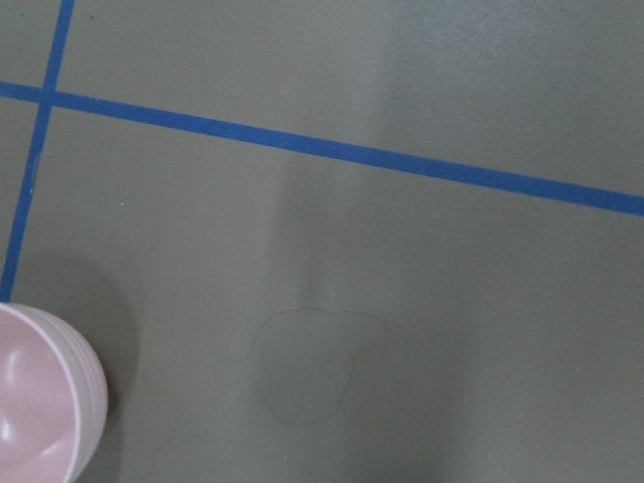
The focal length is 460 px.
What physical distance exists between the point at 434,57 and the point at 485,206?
0.295 ft

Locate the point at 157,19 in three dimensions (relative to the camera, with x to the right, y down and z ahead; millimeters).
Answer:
(-105, -141, 296)

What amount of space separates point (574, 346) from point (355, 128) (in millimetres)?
170

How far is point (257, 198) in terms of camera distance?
281 mm

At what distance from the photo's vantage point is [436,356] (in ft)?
0.856

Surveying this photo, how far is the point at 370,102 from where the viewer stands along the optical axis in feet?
0.887

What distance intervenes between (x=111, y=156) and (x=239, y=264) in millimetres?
111

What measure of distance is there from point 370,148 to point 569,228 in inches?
4.59

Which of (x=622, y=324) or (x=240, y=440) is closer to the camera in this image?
(x=622, y=324)

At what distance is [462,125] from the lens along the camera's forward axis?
10.28 inches

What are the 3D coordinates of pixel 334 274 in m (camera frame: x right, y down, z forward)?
(0.007, 0.020, 0.272)

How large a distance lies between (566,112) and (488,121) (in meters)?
0.040

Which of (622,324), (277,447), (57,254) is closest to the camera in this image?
(622,324)

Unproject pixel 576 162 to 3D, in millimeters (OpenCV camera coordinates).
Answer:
(137, -42, 250)

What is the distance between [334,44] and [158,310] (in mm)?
195

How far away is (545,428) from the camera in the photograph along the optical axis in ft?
0.820

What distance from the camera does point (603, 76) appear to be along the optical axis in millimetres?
249

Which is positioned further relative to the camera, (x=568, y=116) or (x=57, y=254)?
(x=57, y=254)

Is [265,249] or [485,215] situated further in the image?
[265,249]

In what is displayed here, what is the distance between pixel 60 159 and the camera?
1.002 ft

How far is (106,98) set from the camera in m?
0.301

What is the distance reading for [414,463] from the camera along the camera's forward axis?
0.859 ft

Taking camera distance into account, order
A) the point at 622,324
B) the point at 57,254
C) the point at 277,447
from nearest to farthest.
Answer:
the point at 622,324, the point at 277,447, the point at 57,254
